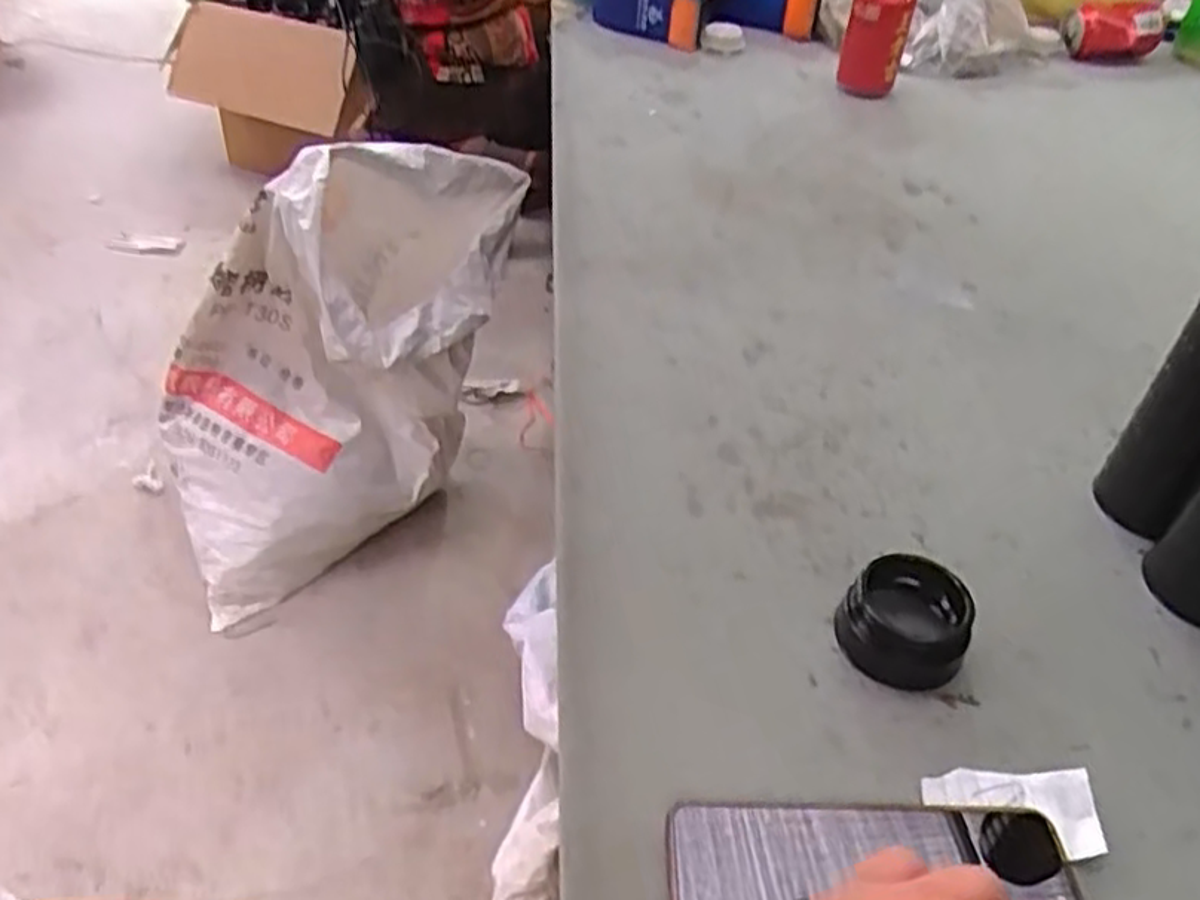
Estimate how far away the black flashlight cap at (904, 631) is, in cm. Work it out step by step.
Opposite edges: (833, 621), (974, 621)
Physical size ≈ 7.1 cm
Size in the image = 974 - 833 = 141 px
Focal length ≈ 930 px
Distance from the camera = focal length · physical size / size in the image = 930 · 7.1 / 141 = 46.8 cm
